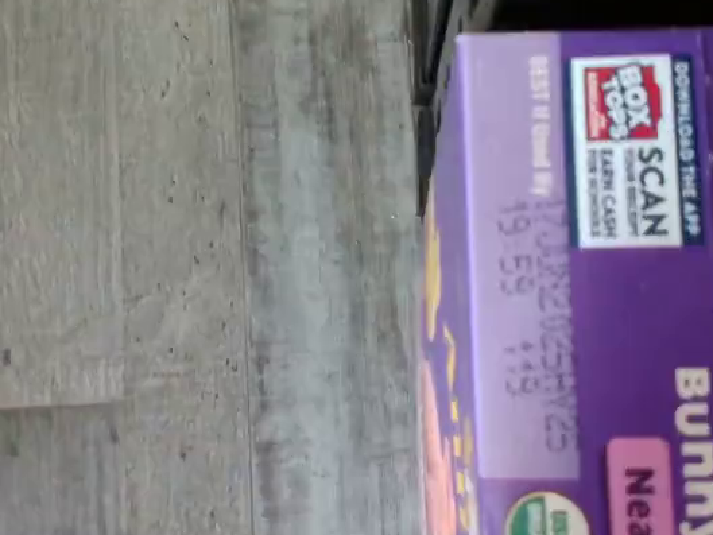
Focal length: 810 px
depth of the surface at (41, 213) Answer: 39.1 cm.
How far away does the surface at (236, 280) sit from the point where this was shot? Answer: 38.7 cm.
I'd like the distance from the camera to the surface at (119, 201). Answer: 39.1 cm.
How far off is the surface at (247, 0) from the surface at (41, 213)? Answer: 14.1 cm.
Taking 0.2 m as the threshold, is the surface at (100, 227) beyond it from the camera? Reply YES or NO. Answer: YES.
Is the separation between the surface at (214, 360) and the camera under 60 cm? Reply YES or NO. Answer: YES.
